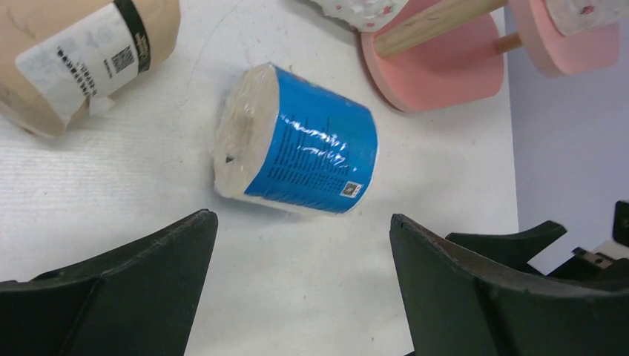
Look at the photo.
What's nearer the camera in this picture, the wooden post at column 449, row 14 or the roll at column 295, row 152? roll
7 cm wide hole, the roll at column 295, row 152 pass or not No.
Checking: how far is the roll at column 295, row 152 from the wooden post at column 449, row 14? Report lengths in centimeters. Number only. 23.7
